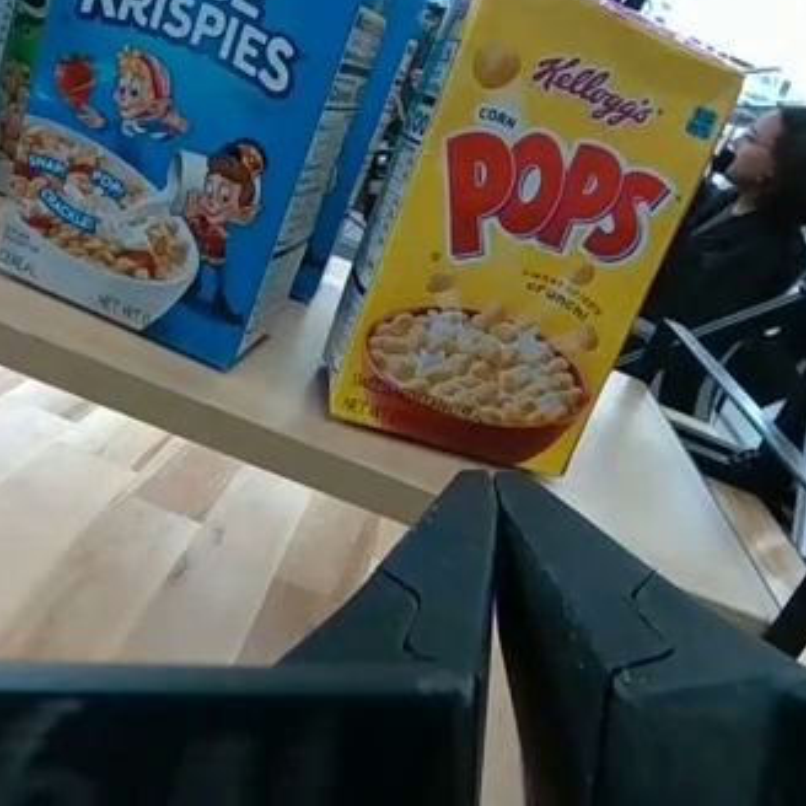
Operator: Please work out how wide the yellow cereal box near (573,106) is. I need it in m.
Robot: 0.077
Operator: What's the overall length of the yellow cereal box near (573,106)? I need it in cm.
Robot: 12.2
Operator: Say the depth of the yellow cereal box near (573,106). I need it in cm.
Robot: 20.2
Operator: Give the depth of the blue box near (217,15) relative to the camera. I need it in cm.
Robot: 19.5
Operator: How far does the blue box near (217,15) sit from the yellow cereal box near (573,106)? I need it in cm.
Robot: 9.1
